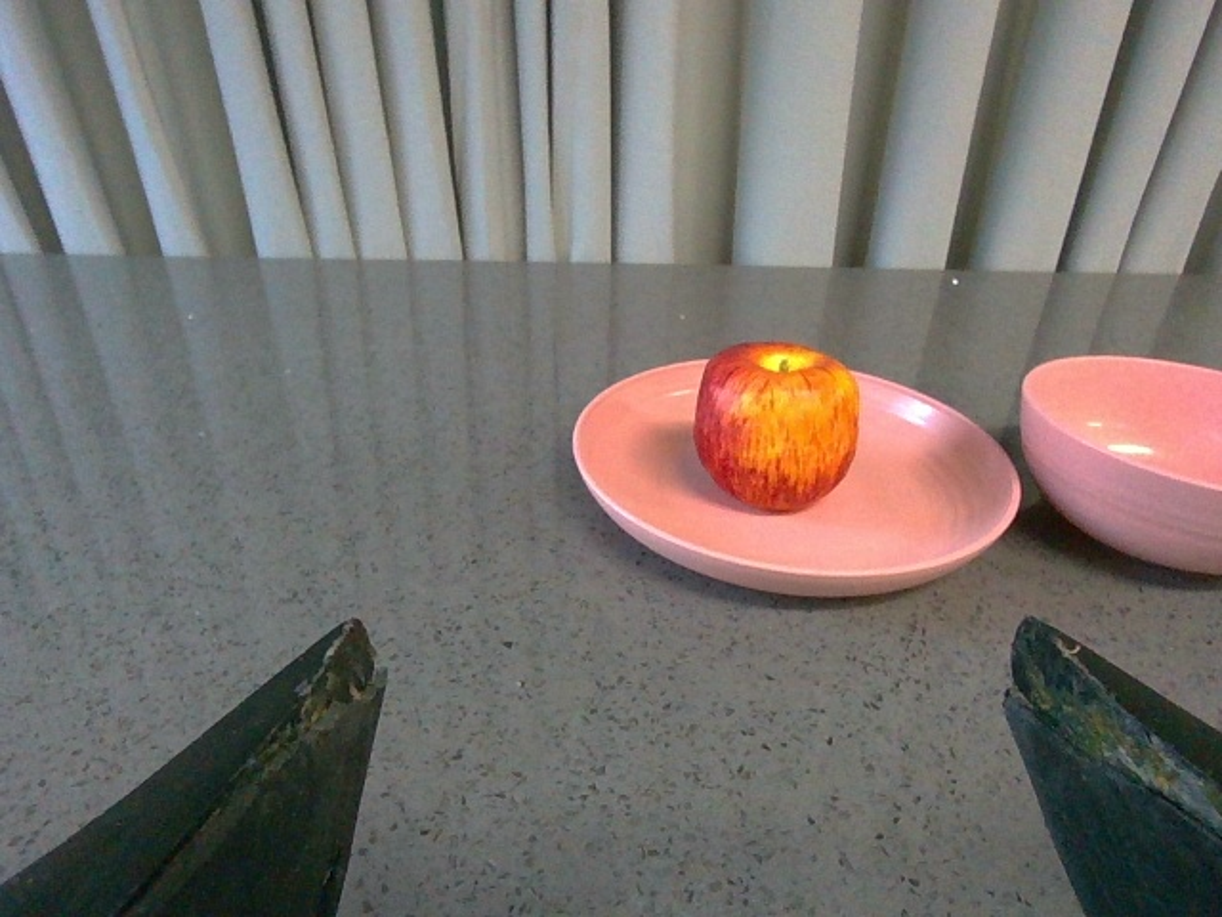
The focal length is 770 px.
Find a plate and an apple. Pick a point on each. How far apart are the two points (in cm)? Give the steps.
Plate: at (917, 526), depth ≈ 32.9 cm
Apple: at (776, 426), depth ≈ 30.0 cm
Difference in the image plane ≈ 7.9 cm
Depth difference = 32.9 - 30.0 = 2.9 cm
Total distance = √(difference in the image plane² + depth difference²) = √(7.9² + 2.9²) = 8.4 cm
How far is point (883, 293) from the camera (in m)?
0.650
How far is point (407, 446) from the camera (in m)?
0.397
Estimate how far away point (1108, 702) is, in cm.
8.0
